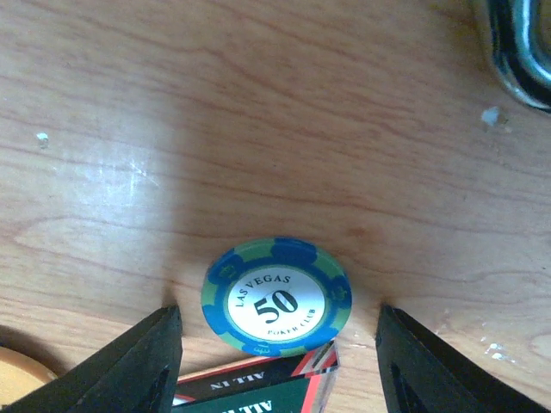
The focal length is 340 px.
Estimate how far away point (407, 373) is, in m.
0.074
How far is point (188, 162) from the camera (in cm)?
7.4
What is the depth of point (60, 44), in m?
0.063
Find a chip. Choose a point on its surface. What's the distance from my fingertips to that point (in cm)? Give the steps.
Where the fingertips would meet: at (279, 325), depth ≈ 9.5 cm
Chip: at (276, 296), depth ≈ 8.8 cm
Ahead = object depth - fingertip depth = 8.8 - 9.5 = -0.7 cm
Right of the fingertips ≈ -0.1 cm
Down from the fingertips ≈ -1.0 cm
Straight-line distance = sqrt(ahead^2 + right^2 + down^2) = sqrt((-0.7)^2 + (-0.1)^2 + (-1.0)^2) = 1.2 cm
